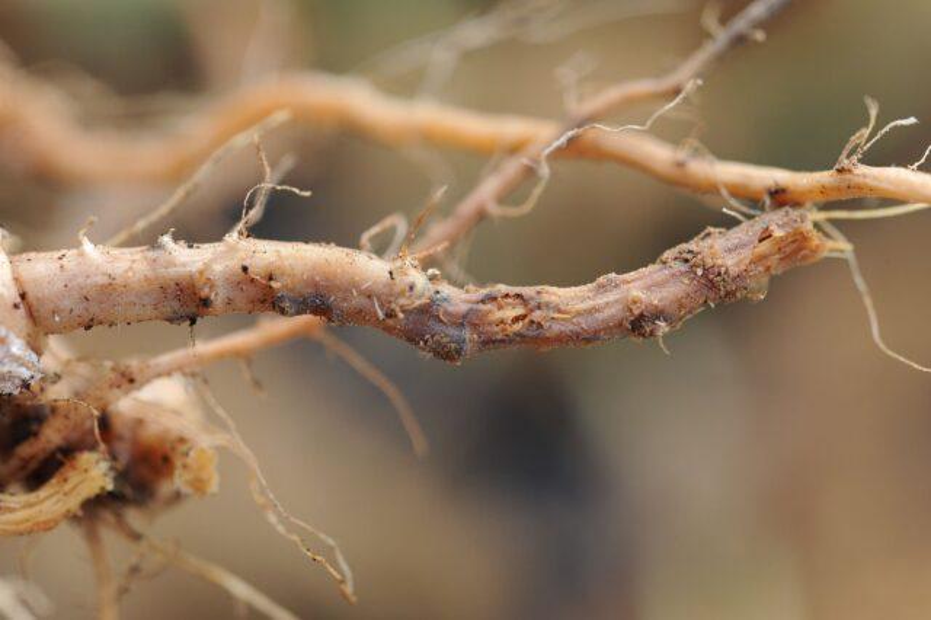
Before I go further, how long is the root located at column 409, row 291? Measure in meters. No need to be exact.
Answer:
The maximum extent of the root located at column 409, row 291 is roughly 0.05 meters.
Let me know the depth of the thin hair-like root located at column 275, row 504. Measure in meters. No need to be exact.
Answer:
The distance from the camera to the thin hair-like root located at column 275, row 504 is 0.08 meters.
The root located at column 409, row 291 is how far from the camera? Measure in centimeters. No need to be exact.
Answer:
The root located at column 409, row 291 sits 7 centimeters from the camera.
